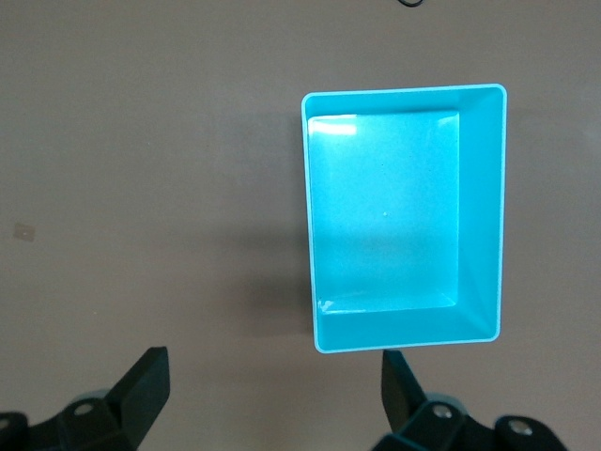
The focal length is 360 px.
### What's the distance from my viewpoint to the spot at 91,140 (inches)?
Approximately 20.2 in.

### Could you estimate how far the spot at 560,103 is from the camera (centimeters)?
Roughly 52.4 cm from the viewpoint.

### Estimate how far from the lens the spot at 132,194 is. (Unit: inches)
Close to 20.7 in.

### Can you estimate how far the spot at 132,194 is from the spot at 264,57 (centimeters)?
Around 27.1 cm, point to point.

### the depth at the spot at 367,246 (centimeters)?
Maybe 54.4 cm.

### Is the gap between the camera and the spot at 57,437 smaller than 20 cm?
Yes

